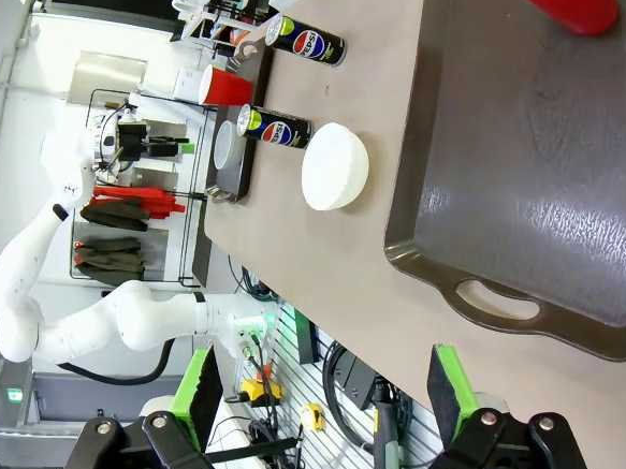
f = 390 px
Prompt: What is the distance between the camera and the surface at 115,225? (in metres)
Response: Maybe 3.646 m.

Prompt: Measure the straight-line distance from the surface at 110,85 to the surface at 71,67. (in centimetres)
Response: I'd say 51.4 cm.

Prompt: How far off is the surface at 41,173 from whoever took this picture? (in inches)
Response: It's 138.0 in away.

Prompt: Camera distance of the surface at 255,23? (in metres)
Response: Roughly 2.715 m.

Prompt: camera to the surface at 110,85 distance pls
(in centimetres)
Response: Its depth is about 357.9 cm.

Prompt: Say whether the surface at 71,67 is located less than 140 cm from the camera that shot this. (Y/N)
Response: N

